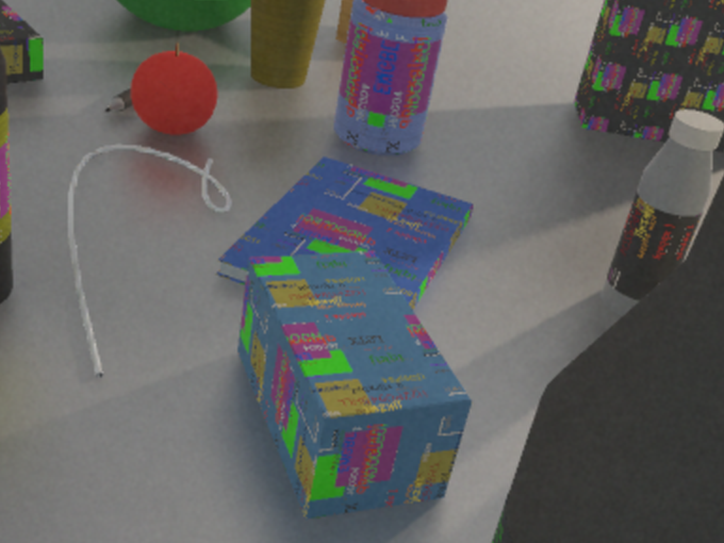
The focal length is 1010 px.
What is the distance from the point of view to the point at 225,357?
22.41 inches

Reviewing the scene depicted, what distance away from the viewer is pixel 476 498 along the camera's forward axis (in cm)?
50.7

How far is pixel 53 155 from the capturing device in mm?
733

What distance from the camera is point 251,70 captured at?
0.91 meters

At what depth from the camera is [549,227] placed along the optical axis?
76.5 centimetres

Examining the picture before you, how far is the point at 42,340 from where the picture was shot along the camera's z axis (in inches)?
21.87

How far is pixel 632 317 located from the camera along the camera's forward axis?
0.25m

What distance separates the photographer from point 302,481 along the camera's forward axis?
1.563 ft
